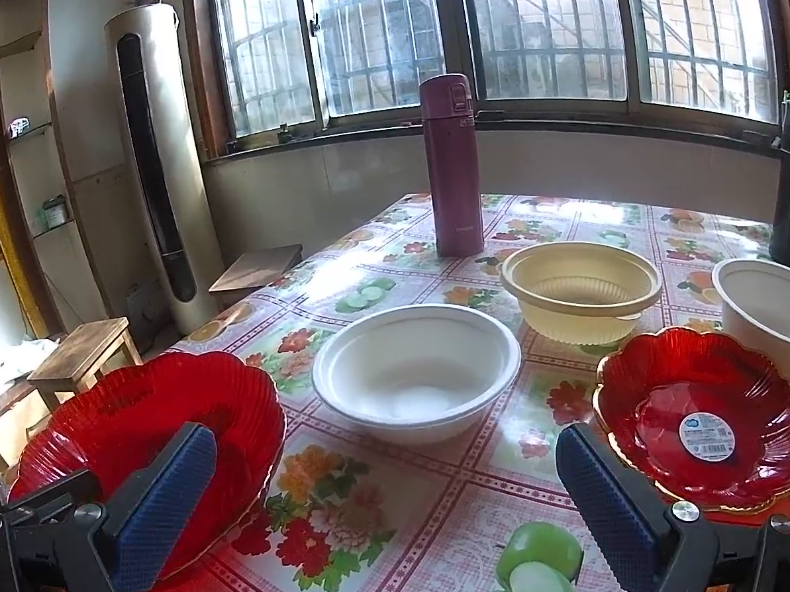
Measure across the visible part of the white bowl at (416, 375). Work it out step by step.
Actual size ≈ 12.1 cm
Edges: (312, 374), (516, 374)
Size in pixels = 516 - 312 = 204 px
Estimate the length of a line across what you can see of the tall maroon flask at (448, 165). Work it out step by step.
Actual size ≈ 6.0 cm
Edges: (428, 168), (478, 163)
Size in pixels = √((478 - 428)² + (168 - 163)²) = 50 px
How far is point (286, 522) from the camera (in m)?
0.199
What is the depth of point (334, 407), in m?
0.215
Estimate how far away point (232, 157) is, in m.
1.808
